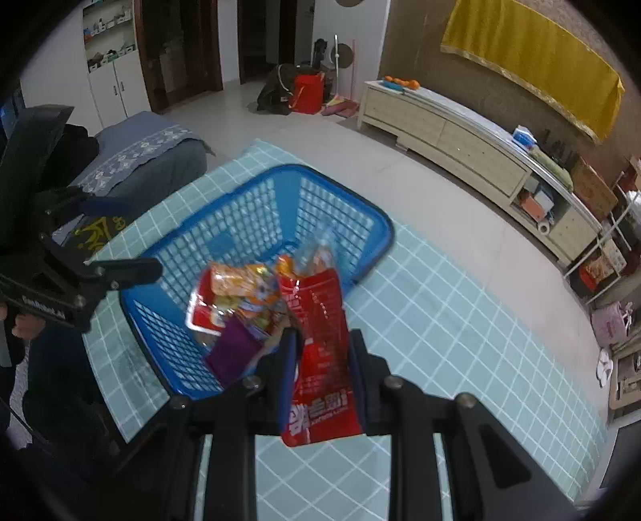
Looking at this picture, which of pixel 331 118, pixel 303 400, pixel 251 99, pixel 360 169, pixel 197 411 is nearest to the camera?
pixel 197 411

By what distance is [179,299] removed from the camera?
0.28 metres

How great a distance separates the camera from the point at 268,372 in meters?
0.08

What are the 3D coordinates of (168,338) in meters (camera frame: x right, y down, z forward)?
(-0.163, 0.069, 0.215)

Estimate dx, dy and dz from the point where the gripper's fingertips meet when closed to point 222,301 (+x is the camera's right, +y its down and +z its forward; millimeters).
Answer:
(-123, -1, 150)

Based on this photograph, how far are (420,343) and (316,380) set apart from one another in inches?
10.02

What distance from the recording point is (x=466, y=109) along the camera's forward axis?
108.0cm

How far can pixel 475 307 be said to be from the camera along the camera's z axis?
0.35 meters

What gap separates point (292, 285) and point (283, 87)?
1.89 meters

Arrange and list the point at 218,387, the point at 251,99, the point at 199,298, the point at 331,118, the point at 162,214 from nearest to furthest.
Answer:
the point at 218,387 → the point at 199,298 → the point at 162,214 → the point at 331,118 → the point at 251,99

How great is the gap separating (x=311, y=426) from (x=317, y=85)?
200.3 centimetres

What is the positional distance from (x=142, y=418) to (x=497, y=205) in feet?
5.86

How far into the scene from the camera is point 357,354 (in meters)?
0.10

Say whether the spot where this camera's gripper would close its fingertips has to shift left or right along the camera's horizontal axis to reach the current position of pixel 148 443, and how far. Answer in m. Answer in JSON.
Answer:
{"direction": "left", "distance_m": 0.052}

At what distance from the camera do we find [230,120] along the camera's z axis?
1590 millimetres

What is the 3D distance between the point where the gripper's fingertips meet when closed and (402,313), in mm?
240

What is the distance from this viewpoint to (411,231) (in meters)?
0.42

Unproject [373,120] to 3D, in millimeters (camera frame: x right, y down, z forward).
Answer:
(343, -1020, 1396)

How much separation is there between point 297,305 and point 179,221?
39.5 centimetres

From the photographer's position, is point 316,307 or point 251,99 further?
point 251,99

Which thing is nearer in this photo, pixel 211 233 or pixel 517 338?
pixel 211 233

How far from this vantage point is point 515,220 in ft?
3.81

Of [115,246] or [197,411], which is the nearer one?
[197,411]

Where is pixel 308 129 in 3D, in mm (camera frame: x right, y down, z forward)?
(-99, -994, 1497)

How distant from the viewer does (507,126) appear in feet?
3.39

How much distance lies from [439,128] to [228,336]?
148.9 centimetres

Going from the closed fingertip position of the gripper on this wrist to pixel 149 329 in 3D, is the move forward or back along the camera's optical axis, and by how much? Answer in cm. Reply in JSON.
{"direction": "forward", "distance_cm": 5.3}
